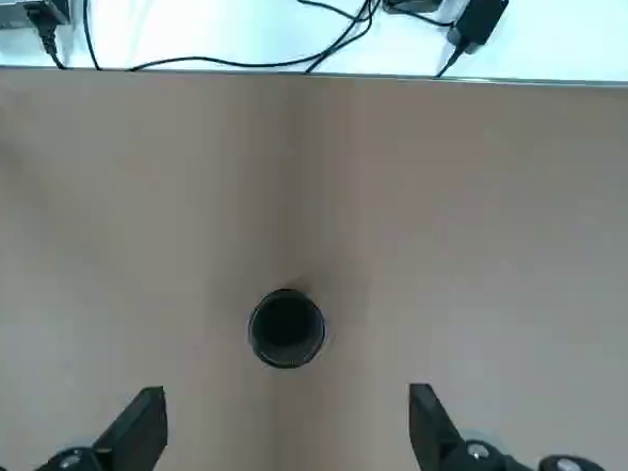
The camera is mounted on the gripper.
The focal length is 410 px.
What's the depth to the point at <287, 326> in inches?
21.8 inches

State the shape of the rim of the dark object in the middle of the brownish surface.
Round, like a circle

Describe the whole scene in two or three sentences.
A dark, round, cup-like object sits on a plain brownish surface, seen from above. Two black gripper fingers reach in from the bottom corners. Along the top, black cables and plugs or adapters lie against a bright white area.

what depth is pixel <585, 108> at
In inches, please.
24.3 inches

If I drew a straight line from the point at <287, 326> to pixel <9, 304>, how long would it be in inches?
15.0 inches

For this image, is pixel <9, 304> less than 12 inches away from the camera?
no

